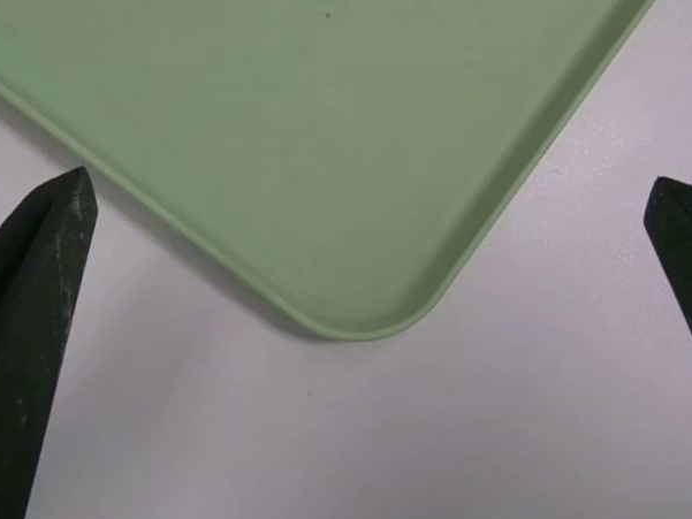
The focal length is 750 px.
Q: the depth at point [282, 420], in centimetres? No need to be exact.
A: 25
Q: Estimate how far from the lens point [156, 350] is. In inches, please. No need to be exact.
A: 10
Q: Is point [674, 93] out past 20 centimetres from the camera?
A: Yes.
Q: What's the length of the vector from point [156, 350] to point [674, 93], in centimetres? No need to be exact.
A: 21
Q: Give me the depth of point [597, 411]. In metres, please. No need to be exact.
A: 0.28
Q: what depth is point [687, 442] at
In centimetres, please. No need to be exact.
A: 28
